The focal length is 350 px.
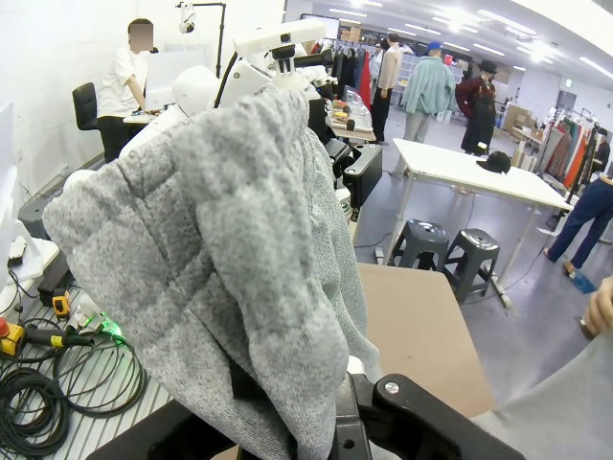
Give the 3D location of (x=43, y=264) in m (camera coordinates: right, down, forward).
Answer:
(-0.782, 0.070, 0.816)

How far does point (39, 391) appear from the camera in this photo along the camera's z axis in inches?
21.44

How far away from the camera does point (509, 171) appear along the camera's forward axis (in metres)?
1.922

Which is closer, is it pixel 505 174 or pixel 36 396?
pixel 36 396

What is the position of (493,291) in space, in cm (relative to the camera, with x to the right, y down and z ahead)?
(137.2, 37.7, 227.3)

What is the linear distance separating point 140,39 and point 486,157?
102.99 inches

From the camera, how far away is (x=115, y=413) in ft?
1.917

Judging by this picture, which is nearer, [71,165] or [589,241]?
[589,241]

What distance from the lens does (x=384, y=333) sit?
703 millimetres

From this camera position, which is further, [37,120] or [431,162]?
[37,120]

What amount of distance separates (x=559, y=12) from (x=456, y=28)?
2566 millimetres

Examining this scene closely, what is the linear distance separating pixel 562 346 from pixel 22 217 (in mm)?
3633

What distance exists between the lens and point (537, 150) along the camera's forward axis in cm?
461.7

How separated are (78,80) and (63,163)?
81.8 cm

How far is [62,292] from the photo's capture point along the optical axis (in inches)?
30.16

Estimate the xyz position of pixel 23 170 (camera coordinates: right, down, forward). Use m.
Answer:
(-2.324, -0.577, 2.112)

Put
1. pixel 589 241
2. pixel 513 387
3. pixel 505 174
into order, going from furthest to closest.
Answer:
pixel 589 241
pixel 505 174
pixel 513 387

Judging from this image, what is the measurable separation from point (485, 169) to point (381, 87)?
2974 mm

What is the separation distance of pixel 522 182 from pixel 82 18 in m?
3.940

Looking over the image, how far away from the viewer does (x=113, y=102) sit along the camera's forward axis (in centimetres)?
228.3

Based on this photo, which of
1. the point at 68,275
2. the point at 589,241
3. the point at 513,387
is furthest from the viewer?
the point at 589,241

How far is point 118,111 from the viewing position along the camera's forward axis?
233.0 centimetres

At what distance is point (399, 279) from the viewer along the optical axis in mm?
874
